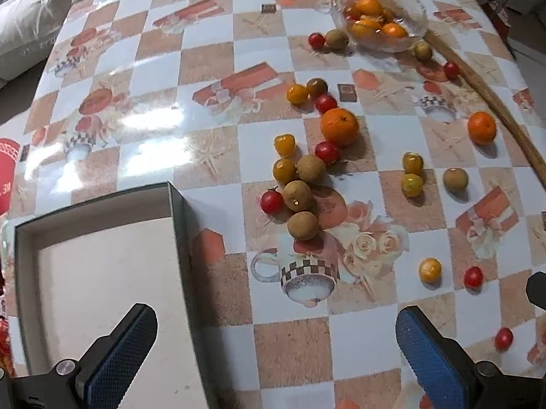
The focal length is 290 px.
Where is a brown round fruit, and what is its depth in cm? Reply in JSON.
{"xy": [299, 196], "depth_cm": 23.8}
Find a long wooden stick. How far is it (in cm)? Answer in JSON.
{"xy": [475, 80], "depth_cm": 27.5}
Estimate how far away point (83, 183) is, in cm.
26.7
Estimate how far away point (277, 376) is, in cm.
22.9
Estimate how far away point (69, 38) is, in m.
0.319
